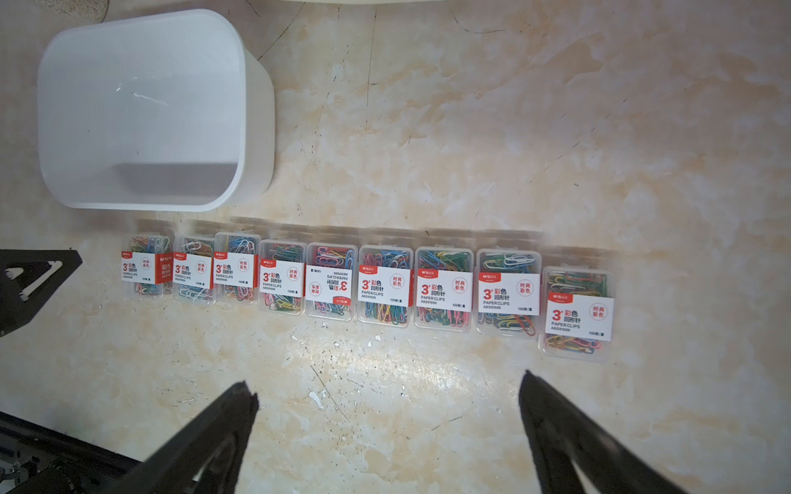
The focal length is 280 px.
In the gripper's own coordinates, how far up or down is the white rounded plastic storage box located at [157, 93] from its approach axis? up: 8.6 cm
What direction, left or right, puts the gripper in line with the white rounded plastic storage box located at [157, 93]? left
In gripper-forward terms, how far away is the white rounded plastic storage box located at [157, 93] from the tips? 29.9 cm
